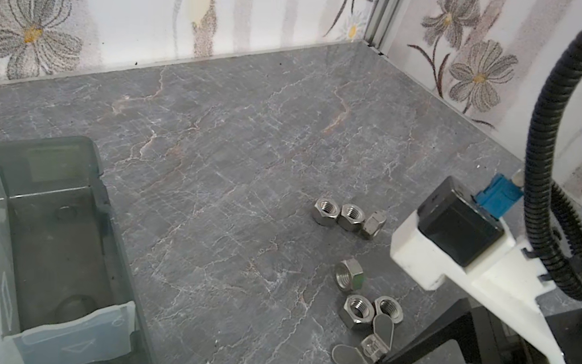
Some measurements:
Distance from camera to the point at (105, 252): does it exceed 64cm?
no
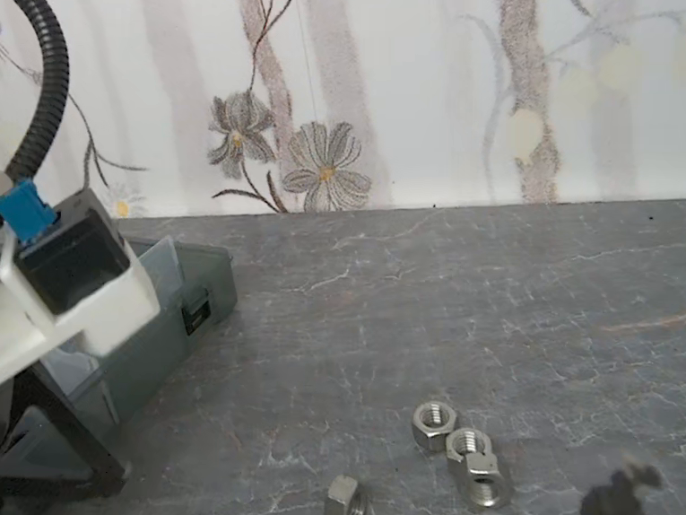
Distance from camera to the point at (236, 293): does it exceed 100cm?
no
